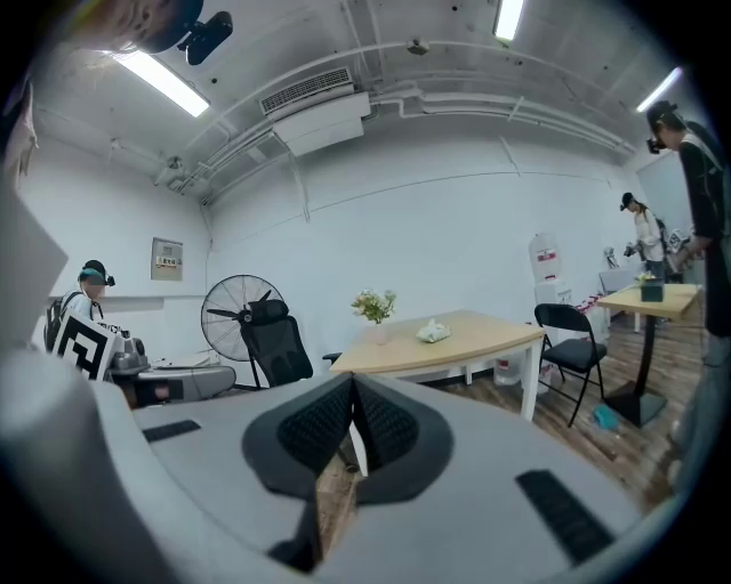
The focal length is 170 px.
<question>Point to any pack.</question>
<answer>432,331</answer>
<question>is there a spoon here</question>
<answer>No.</answer>
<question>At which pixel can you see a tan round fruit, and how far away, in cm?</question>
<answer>No tan round fruit in view, so I can't say.</answer>
